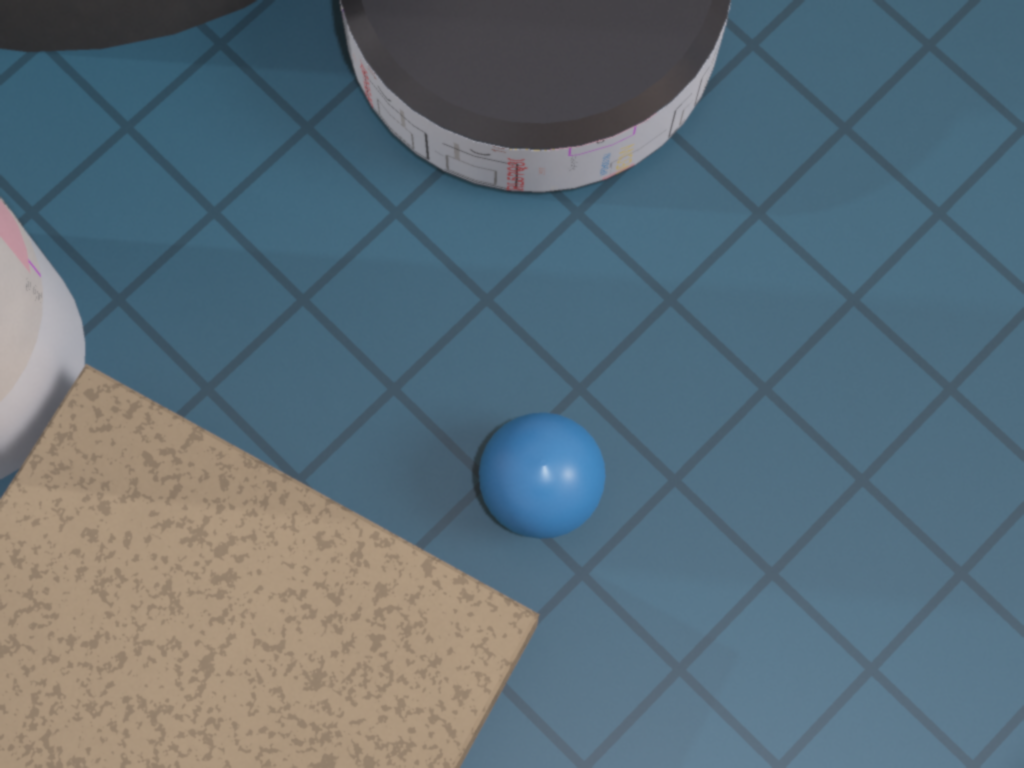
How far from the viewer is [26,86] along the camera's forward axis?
424 mm

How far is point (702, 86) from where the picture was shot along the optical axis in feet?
1.352

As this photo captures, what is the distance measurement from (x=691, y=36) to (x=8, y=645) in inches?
7.33

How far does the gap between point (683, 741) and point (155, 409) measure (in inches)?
5.09

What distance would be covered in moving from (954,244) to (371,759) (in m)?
0.172

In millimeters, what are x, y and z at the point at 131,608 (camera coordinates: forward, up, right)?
(371, -45, -76)

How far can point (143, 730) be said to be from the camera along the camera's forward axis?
366 mm

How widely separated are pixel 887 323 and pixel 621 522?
7.4 cm

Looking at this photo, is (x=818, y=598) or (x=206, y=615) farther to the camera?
(x=818, y=598)

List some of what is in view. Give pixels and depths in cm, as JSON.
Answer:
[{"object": "ball", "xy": [542, 475], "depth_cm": 37.7}]

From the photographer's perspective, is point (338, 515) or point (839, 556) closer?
point (338, 515)

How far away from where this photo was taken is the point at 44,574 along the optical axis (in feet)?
1.223

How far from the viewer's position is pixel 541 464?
1.239ft

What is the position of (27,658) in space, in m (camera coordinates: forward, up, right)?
(0.369, -0.054, -0.095)

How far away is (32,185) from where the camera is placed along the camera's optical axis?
0.419 m

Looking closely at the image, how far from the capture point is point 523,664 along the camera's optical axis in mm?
394

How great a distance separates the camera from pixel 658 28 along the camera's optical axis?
15.42 inches

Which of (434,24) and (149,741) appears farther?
(434,24)
